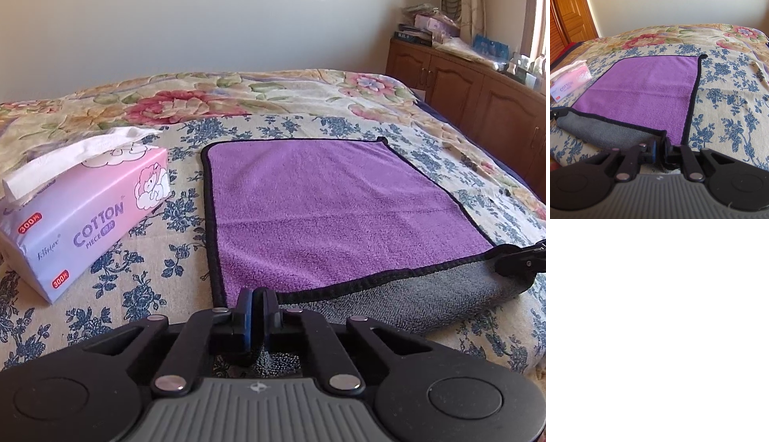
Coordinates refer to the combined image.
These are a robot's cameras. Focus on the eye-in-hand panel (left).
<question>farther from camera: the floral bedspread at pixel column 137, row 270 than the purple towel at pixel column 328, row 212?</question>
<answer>no</answer>
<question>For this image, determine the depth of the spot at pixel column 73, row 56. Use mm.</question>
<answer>1096 millimeters</answer>
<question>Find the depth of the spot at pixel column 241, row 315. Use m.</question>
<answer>0.100 meters</answer>
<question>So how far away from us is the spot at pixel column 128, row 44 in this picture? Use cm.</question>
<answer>118.2 centimeters</answer>
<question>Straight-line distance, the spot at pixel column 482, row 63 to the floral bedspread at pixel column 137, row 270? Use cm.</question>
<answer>156.4 centimeters</answer>
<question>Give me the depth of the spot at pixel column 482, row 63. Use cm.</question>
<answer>98.6 centimeters</answer>
